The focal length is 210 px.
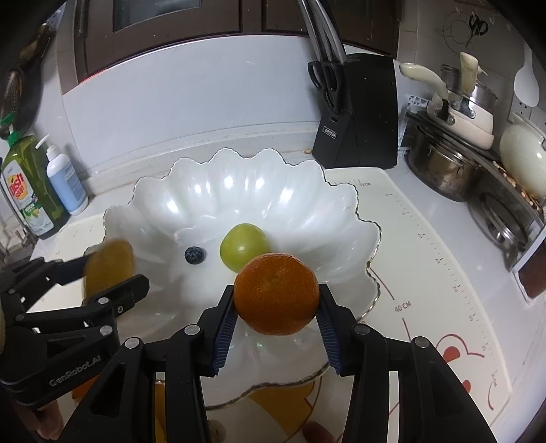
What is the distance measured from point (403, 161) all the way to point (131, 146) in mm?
610

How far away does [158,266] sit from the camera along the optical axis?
0.213 m

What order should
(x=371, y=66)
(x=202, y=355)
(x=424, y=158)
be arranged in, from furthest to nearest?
(x=424, y=158) → (x=371, y=66) → (x=202, y=355)

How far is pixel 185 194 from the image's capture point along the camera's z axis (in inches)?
10.31

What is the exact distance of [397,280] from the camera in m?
0.214

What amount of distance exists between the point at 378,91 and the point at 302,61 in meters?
0.154

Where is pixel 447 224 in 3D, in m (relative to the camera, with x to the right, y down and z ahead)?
(0.307, -0.019, 0.285)

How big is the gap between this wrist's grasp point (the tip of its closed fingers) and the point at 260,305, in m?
0.036

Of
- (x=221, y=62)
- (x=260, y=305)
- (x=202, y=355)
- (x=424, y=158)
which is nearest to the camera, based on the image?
(x=202, y=355)

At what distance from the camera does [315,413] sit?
0.126 m

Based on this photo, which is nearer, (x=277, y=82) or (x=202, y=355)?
(x=202, y=355)

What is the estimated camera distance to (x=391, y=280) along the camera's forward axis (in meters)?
0.215

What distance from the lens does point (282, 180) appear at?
26.1 centimetres

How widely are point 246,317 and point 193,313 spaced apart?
0.363 ft

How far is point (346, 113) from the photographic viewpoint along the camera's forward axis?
28.4 cm

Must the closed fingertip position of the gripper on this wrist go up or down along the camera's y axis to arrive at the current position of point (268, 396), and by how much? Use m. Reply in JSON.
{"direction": "down", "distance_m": 0.099}

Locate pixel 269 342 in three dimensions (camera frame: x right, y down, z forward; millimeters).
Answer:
(-6, 88, 155)

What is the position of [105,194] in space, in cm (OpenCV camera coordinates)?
(-36.5, -8.6, 33.6)

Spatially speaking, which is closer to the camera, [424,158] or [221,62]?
[221,62]

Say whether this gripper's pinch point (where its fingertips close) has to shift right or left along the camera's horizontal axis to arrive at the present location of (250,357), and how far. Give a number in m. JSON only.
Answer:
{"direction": "left", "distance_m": 0.021}

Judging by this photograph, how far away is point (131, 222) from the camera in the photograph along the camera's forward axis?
0.212 metres

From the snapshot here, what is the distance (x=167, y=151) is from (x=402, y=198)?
17.50 inches

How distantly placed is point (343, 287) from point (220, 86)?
368 millimetres

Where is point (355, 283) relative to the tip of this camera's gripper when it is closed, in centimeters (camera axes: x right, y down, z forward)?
(6.2, 0.2, 2.5)

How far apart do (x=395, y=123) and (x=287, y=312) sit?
384 millimetres

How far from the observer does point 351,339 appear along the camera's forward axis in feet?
0.229

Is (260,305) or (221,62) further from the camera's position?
(221,62)
